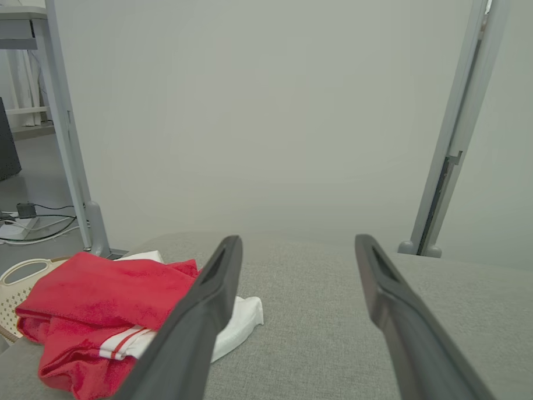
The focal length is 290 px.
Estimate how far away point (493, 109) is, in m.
0.647
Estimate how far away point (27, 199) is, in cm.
150.0
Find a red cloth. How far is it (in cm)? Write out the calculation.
Location: (99, 296)
Edge pixels: (43, 381), (130, 260)
Apparent size = √((130 - 43)² + (381 - 260)²) = 149 px
Real size ≈ 13.4 cm
Depth = focal length × real size / apparent size = 290 × 13.4 / 149 = 26.1 cm
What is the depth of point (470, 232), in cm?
77.7
